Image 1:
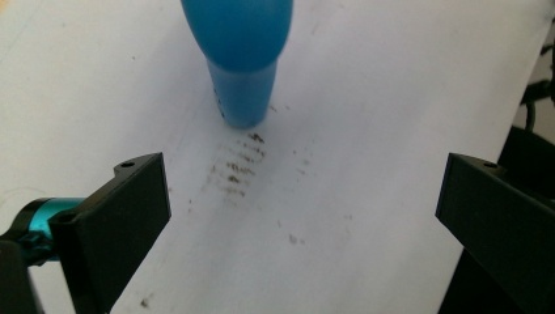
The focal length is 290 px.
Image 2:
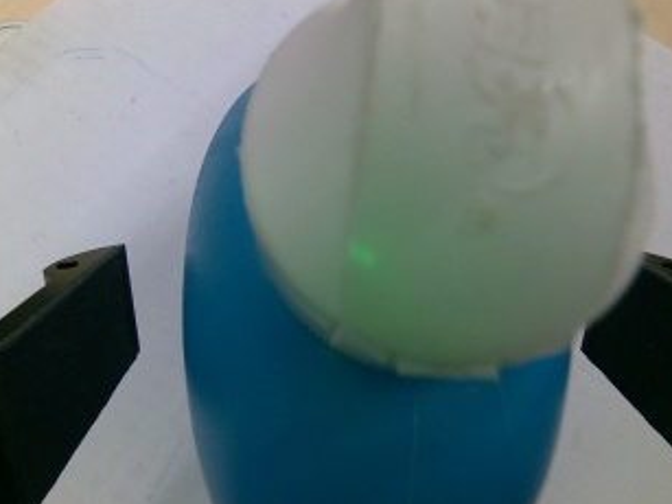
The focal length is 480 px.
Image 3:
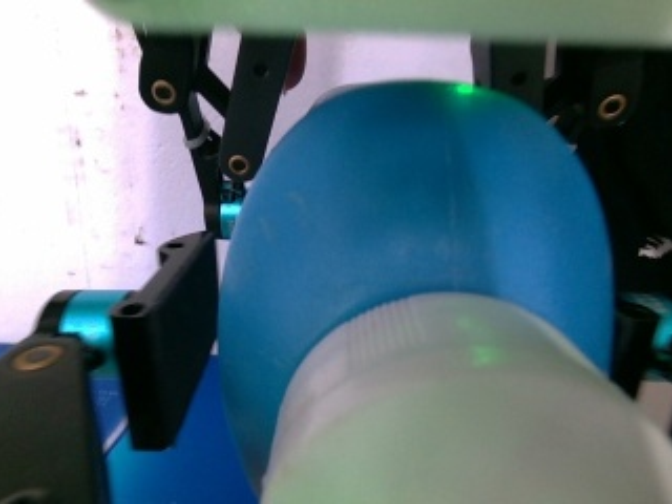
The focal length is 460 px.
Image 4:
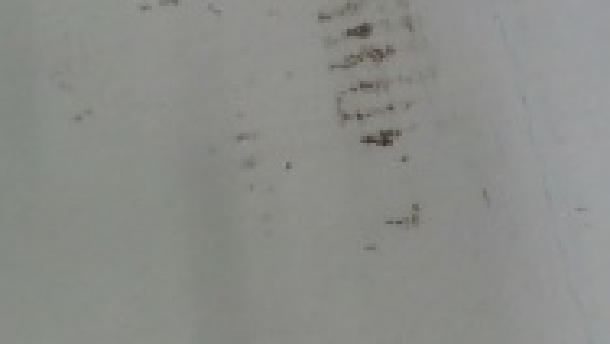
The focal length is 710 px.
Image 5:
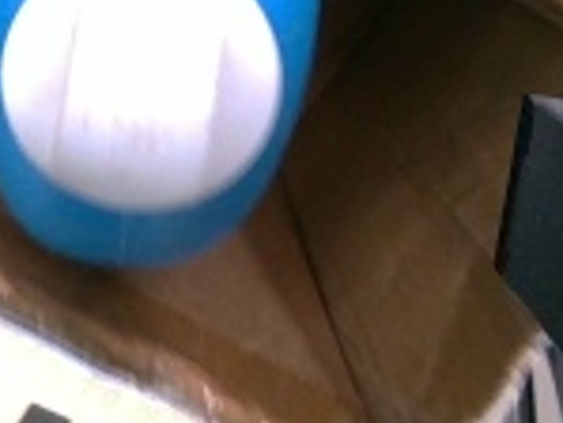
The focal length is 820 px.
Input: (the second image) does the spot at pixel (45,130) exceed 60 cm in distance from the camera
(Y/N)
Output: N
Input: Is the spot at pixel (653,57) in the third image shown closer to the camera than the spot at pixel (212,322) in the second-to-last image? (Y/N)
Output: N
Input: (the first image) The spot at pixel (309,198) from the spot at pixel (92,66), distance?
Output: about 24.3 cm
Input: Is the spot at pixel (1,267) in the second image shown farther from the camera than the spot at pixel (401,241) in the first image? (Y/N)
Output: N
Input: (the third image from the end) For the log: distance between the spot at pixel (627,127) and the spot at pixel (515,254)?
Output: about 34.0 cm
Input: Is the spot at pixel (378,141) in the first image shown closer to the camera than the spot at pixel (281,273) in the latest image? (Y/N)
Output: N
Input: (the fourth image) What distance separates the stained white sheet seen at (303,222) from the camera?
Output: about 27.8 cm
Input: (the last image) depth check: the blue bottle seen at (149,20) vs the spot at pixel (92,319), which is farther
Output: the spot at pixel (92,319)
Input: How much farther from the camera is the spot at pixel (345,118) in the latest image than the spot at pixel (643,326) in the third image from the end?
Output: 17.3 cm
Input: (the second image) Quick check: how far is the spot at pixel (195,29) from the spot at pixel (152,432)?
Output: about 20.8 cm
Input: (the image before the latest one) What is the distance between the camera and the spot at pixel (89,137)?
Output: about 26.7 cm
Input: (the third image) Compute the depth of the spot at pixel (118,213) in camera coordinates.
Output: about 30.9 cm
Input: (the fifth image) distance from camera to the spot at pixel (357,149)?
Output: about 24.0 cm
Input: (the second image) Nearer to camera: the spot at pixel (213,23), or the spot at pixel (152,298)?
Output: the spot at pixel (152,298)
